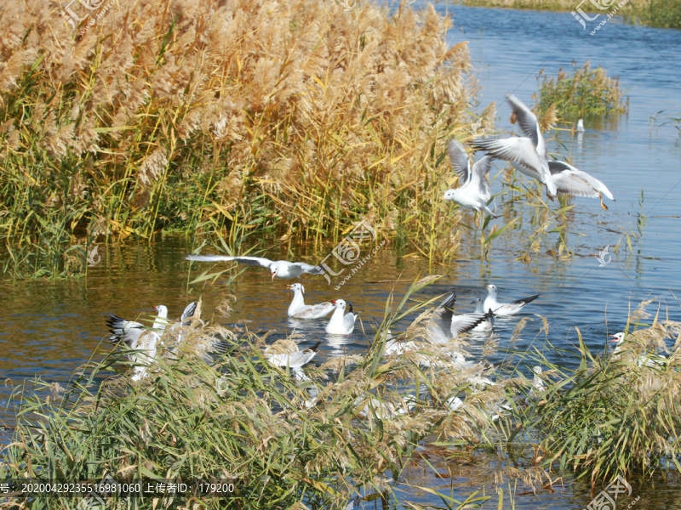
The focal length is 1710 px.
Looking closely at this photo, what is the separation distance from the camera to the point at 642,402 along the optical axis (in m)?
8.86

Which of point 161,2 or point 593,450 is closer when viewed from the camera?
point 593,450

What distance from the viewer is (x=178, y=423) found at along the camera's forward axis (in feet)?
24.0

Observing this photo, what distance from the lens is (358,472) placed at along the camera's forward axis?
25.2ft

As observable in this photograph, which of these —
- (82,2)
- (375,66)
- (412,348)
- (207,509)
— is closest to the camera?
(207,509)

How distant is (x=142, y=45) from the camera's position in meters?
17.8

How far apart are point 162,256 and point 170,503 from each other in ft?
36.5

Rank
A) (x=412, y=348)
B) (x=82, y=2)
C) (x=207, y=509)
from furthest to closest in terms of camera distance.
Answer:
1. (x=82, y=2)
2. (x=412, y=348)
3. (x=207, y=509)

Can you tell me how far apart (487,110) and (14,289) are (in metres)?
5.81

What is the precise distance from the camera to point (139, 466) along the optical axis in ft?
22.5

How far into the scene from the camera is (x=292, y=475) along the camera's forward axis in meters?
7.43

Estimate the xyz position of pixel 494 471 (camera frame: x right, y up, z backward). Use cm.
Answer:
(82, -116, -919)

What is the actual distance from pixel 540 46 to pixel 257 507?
185 feet

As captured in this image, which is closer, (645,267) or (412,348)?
(412,348)

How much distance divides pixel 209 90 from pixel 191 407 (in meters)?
10.8

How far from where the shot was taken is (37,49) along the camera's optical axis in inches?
659

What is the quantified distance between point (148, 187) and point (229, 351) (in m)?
10.2

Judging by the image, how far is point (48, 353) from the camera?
12285 mm

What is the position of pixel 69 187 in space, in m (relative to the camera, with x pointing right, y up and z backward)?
(-2.57, 0.64, -16.28)

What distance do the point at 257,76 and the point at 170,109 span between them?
1069 mm

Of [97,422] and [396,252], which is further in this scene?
[396,252]

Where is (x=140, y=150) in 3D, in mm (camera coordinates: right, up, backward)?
(-2140, 1113, -18309)

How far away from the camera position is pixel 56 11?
17313 millimetres
